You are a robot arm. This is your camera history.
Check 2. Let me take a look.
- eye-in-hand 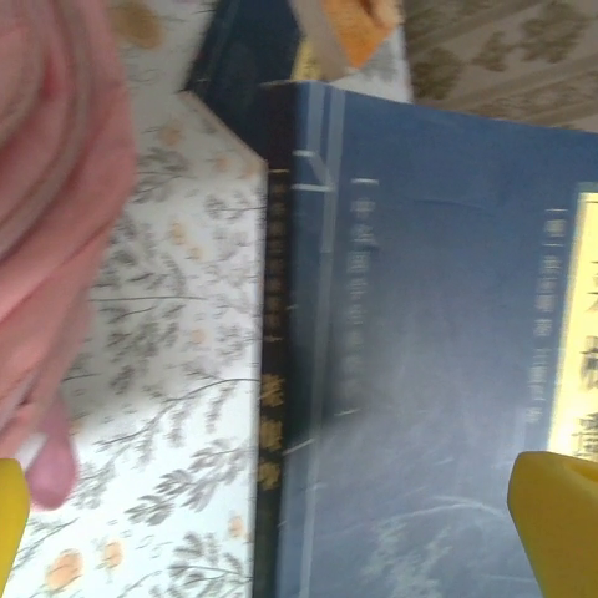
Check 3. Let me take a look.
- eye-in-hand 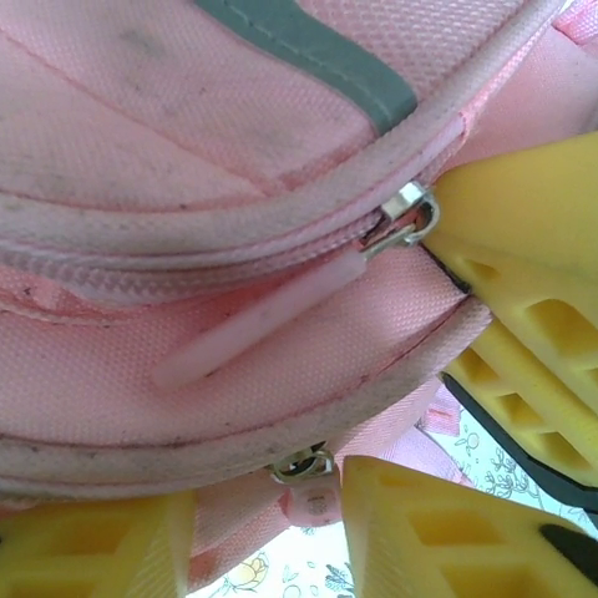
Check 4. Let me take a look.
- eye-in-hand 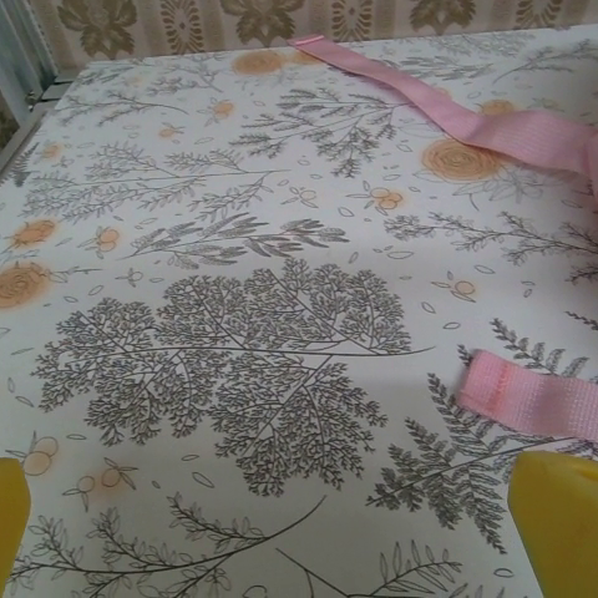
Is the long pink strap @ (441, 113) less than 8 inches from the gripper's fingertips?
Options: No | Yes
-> No
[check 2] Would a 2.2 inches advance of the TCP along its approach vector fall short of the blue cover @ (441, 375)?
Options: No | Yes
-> No
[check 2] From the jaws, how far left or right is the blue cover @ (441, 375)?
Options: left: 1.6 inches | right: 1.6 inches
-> right: 1.6 inches
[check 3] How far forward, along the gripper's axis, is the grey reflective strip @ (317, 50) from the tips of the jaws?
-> 0.4 inches
